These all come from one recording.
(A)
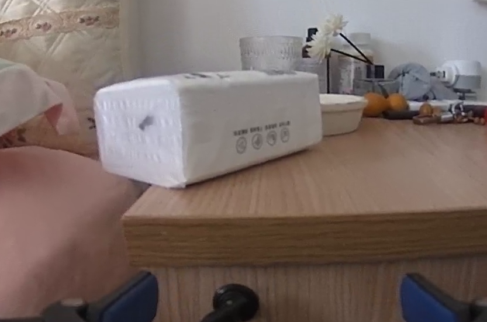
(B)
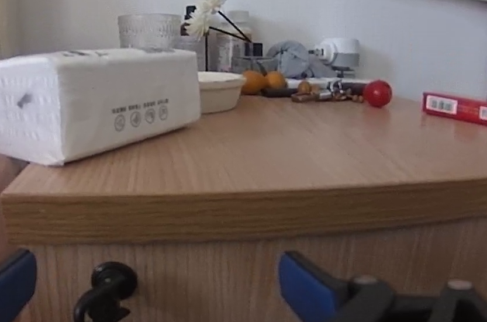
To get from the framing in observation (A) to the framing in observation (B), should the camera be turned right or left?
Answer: right
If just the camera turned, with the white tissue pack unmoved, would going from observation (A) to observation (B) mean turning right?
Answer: yes
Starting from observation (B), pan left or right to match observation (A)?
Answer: left
